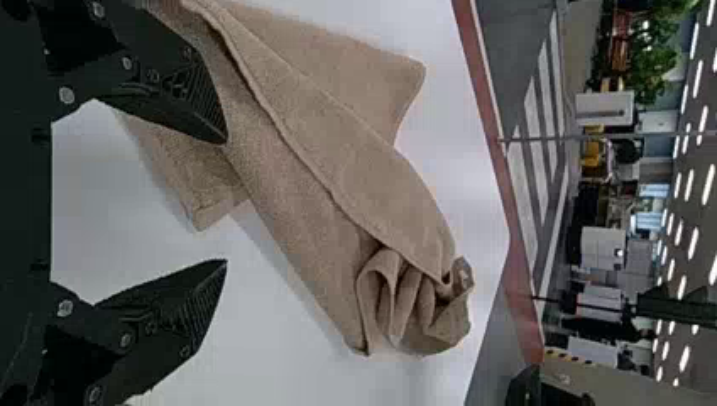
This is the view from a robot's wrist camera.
From the lens, the towel seen at (x=339, y=170) is about 1.1 feet away.
Between the spot at pixel (x=232, y=109) and the spot at pixel (x=550, y=181), the one that comes first in depth is the spot at pixel (x=232, y=109).
The spot at pixel (x=541, y=186) lies at roughly 17.3 feet from the camera.
The spot at pixel (x=619, y=337) lies at roughly 21.8 feet from the camera.
distance from the spot at pixel (x=232, y=109) to the towel seen at (x=339, y=170) is roughly 0.4 feet
From where the picture was taken, the spot at pixel (x=359, y=208) is about 1.2 feet away.
Measured point to point, the spot at pixel (x=550, y=181) and the spot at pixel (x=359, y=208) are 20.4 feet apart.
Looking through the camera, the spot at pixel (x=530, y=269) is about 16.4 feet away.
